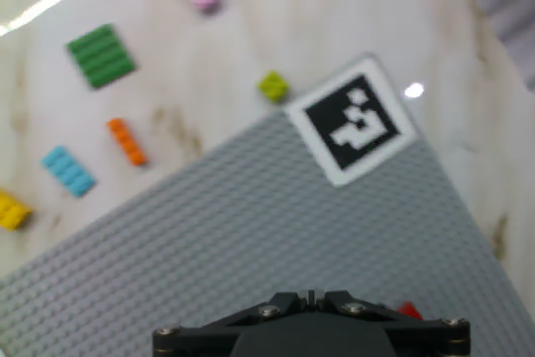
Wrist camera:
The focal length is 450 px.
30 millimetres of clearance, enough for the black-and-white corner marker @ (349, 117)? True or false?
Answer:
false
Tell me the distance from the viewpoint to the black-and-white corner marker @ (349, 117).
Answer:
30.8 centimetres
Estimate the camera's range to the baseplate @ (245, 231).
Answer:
30.5 centimetres
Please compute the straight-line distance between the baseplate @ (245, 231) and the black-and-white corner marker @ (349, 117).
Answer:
10.6 centimetres
